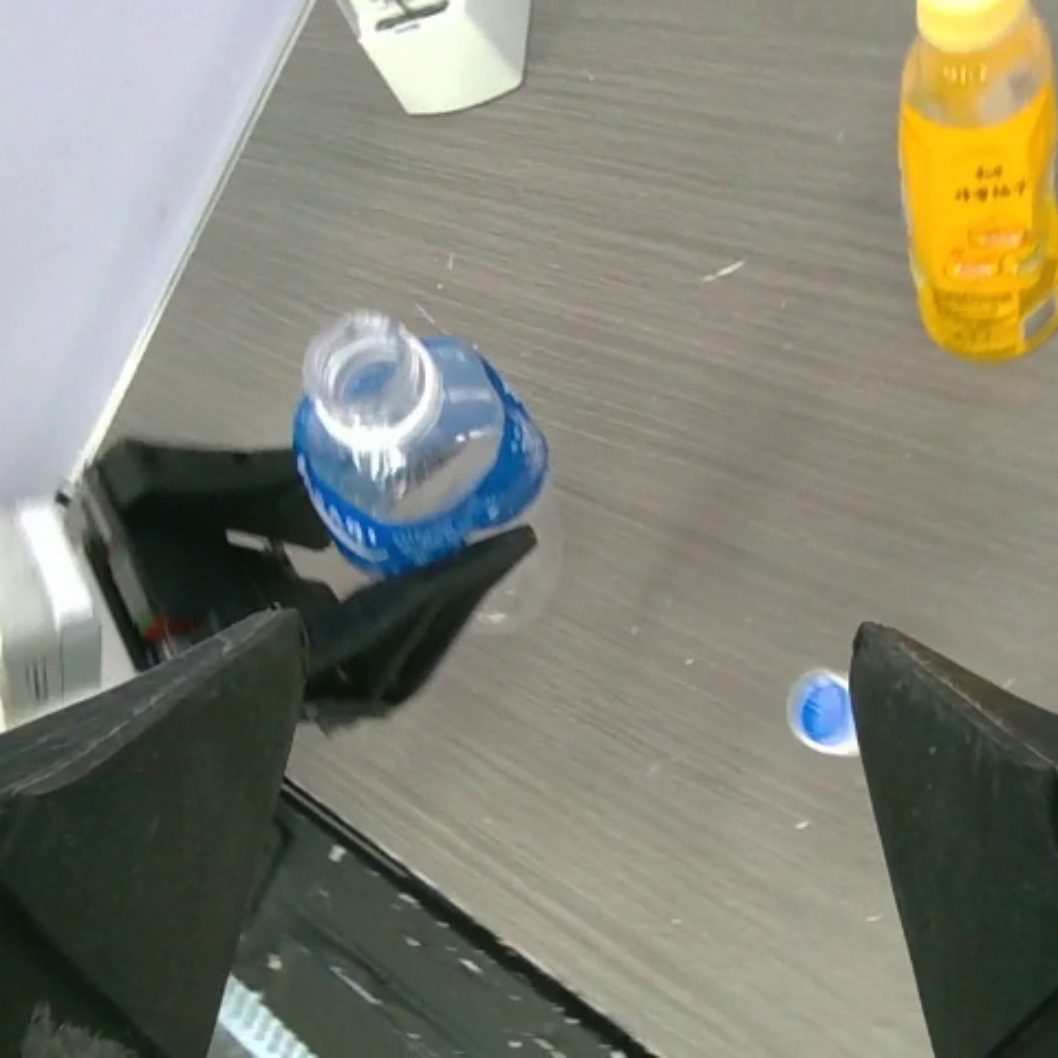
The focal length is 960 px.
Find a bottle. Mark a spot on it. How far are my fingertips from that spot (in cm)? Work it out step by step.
Where the fingertips would meet: pixel (569, 640), depth ~ 14.9 cm
Bottle: pixel (990, 252), depth ~ 35.7 cm
Ahead = object depth - fingertip depth = 35.7 - 14.9 = 20.8 cm
Right of the fingertips ~ 15.4 cm
Down from the fingertips ~ -12.2 cm
Total distance = sqrt(ahead**2 + right**2 + down**2) = sqrt(20.8**2 + 15.4**2 + (-12.2)**2) = 28.6 cm
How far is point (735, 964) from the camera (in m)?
0.44
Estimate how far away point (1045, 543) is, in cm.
42.7
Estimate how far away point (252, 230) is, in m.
0.71
